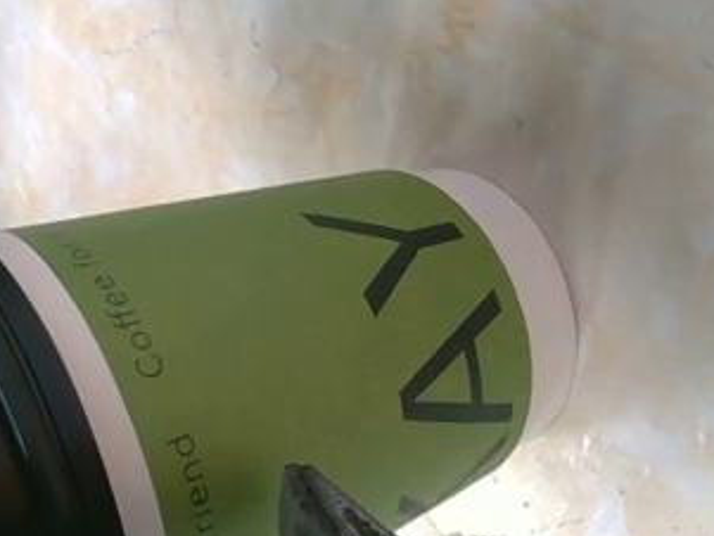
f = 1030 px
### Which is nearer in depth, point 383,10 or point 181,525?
point 181,525

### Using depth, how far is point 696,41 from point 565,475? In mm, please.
roughly 89 mm

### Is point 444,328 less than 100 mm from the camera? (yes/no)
no

